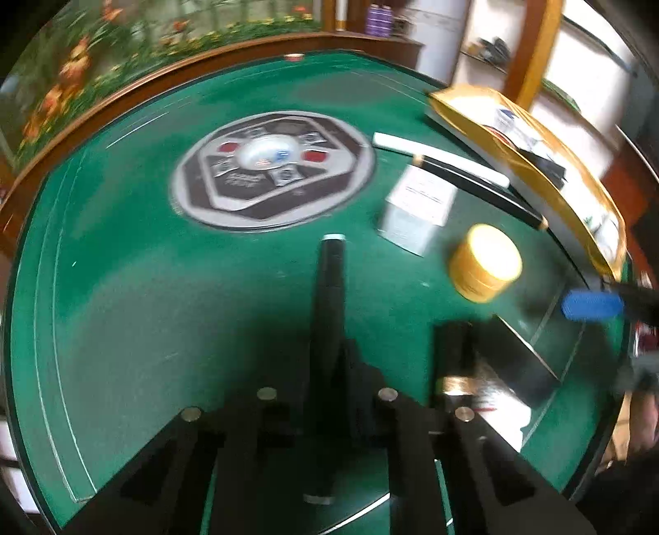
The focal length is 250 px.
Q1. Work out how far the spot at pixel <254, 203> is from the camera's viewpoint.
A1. 17.8cm

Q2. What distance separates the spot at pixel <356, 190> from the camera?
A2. 18.9cm

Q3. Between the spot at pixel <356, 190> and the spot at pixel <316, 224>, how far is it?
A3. 4.8cm

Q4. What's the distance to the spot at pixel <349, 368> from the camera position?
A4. 9.4cm

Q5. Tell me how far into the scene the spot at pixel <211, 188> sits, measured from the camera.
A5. 18.8cm

